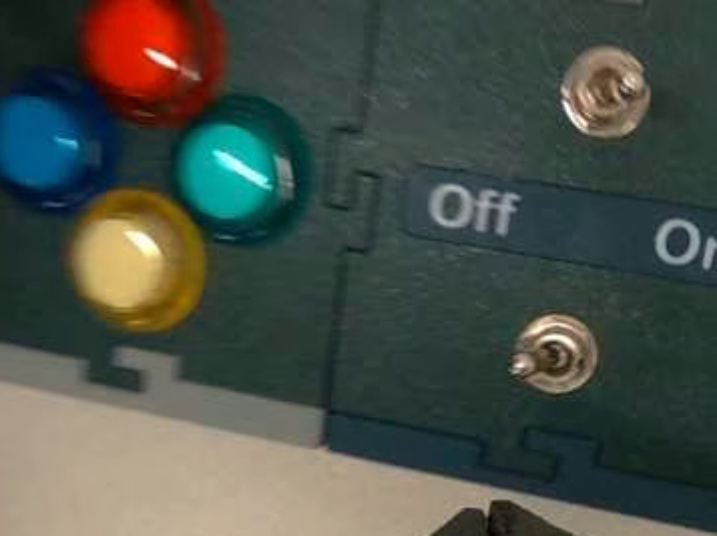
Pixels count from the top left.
What width must the gripper clear to close on the bottom switch seen at [555, 352]? A rough figure will do.
Answer:
~2 cm
Distance, the bottom switch seen at [555, 352] to the twin seen at [603, 95]? A rough figure will do.
Answer:
~5 cm
How broad is the twin seen at [603, 95]? A rough figure will do.
Answer:
~2 cm
